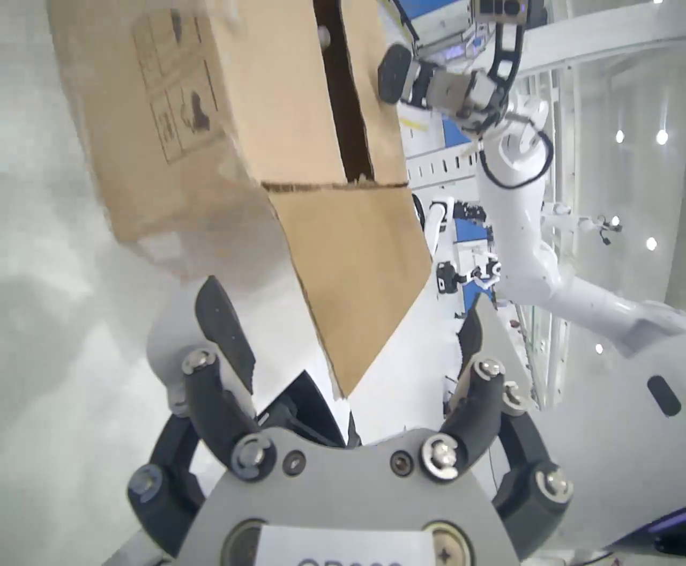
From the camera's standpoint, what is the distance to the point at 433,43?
14.458ft

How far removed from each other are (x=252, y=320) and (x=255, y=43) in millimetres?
267

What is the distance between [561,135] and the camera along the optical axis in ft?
19.064

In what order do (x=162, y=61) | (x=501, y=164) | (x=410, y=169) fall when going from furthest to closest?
(x=410, y=169)
(x=501, y=164)
(x=162, y=61)

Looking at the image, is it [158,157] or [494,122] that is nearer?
[158,157]

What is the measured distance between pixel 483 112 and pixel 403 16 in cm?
497.2

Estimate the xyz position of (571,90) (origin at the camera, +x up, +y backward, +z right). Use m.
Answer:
(4.513, -5.404, 5.161)

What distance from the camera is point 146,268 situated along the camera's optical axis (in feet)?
0.687

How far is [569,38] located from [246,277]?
7.353m

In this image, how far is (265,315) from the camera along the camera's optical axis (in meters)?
0.335

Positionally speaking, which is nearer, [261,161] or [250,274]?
[261,161]

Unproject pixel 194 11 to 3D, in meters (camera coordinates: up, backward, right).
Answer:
(0.110, -0.094, -0.063)

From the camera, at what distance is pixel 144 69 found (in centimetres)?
11.6

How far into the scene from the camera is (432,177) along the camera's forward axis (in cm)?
290.2

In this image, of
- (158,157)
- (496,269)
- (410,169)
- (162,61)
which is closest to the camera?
(162,61)

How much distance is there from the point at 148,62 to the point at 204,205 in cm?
7.1

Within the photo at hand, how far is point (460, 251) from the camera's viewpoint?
21.061 feet

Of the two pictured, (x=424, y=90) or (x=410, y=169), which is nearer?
(x=424, y=90)

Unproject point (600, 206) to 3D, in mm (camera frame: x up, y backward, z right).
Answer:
(1822, -5648, 5912)

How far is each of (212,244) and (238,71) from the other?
19.1 centimetres

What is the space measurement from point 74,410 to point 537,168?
59.9 cm

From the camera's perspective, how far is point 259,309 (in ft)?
1.063

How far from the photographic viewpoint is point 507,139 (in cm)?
36.3
